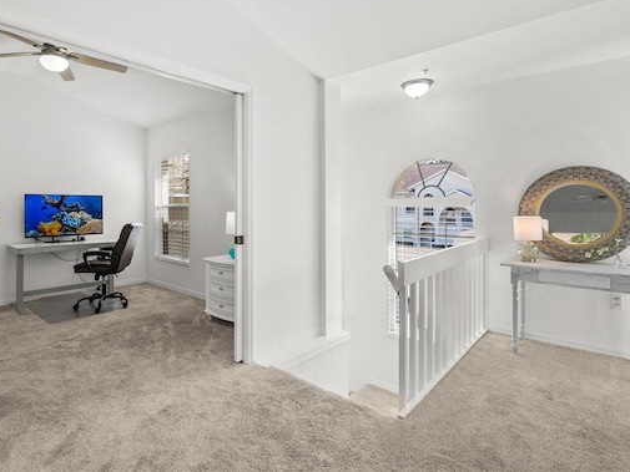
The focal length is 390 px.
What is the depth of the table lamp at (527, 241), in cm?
330.5
